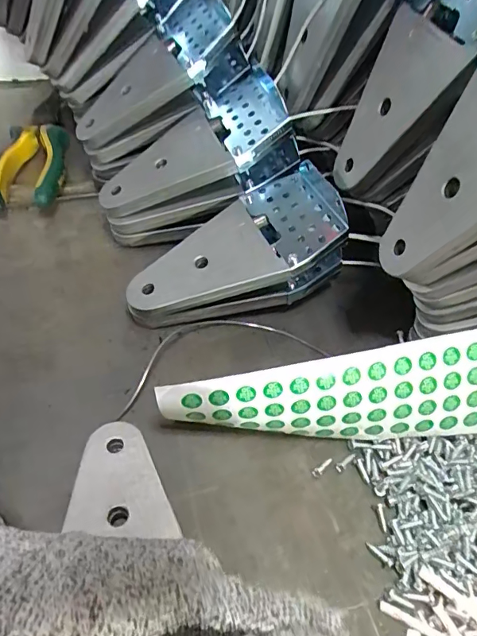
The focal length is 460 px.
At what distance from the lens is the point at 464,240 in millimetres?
204

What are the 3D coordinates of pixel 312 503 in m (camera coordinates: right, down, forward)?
(0.039, 0.096, 0.240)

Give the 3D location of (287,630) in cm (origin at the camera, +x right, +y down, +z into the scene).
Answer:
(1.3, 8.2, 12.1)

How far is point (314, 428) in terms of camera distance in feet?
0.791

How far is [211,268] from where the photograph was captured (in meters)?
0.283

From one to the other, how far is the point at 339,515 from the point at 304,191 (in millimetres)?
191

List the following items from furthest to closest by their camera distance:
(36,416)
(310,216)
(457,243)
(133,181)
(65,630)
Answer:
(133,181)
(310,216)
(36,416)
(457,243)
(65,630)

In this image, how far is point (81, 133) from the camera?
1.146 feet

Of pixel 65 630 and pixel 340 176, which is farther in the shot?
pixel 340 176

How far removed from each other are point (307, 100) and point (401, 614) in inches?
11.37

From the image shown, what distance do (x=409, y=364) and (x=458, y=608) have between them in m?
0.110

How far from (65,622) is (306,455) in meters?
0.161

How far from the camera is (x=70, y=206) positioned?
0.362 metres

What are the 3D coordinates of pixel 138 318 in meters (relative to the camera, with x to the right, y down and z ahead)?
(-0.062, 0.000, 0.289)

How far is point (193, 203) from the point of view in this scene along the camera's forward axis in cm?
31.8

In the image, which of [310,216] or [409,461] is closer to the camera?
[409,461]

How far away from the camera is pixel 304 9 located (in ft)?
0.916

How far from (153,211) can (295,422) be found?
176 millimetres

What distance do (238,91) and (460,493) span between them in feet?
0.946

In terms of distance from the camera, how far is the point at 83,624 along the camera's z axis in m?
0.114

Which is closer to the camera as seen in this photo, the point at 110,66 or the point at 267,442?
the point at 267,442

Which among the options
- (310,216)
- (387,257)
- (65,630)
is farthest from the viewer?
(310,216)

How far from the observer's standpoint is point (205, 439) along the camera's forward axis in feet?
0.840
